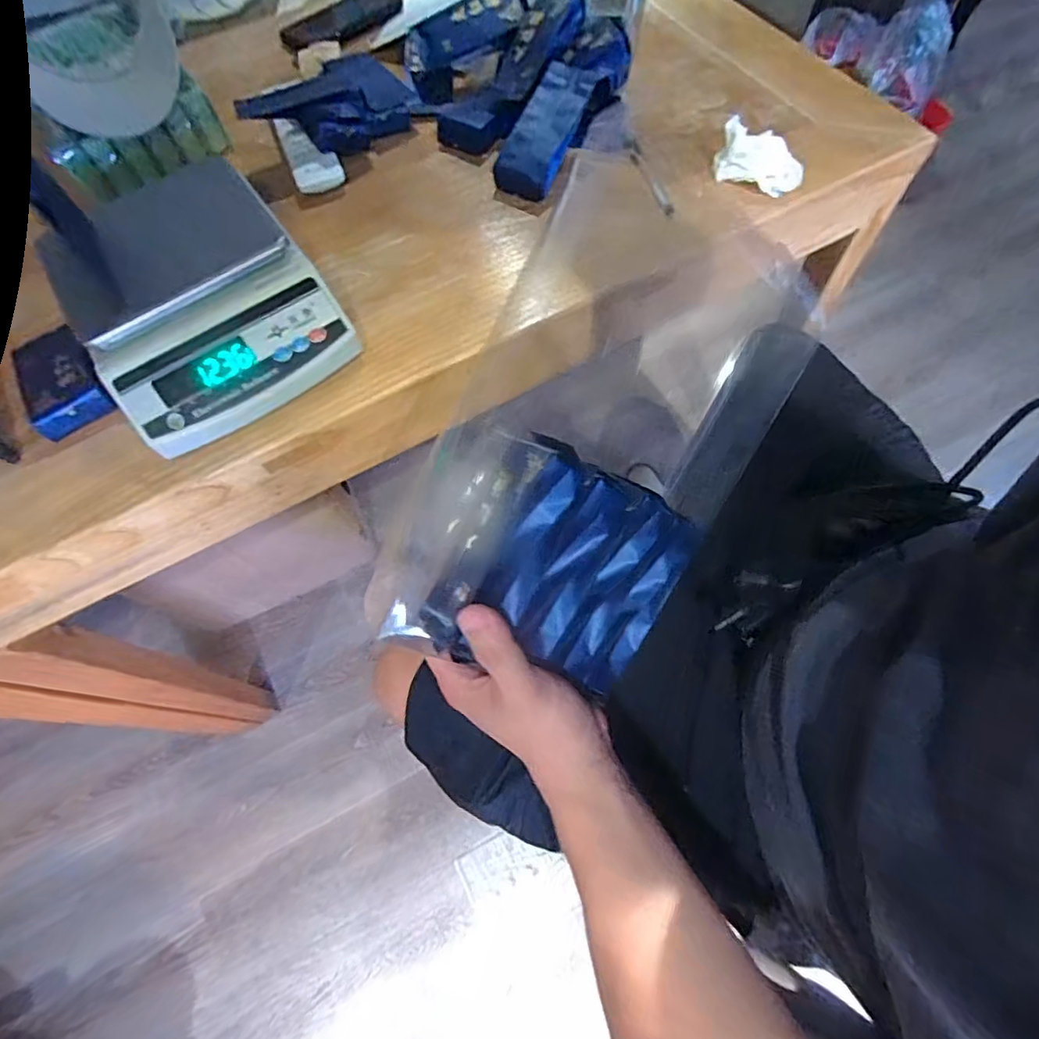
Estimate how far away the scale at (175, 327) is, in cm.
46.6
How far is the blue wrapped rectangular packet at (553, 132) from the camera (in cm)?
56.3
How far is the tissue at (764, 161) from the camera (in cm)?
55.7
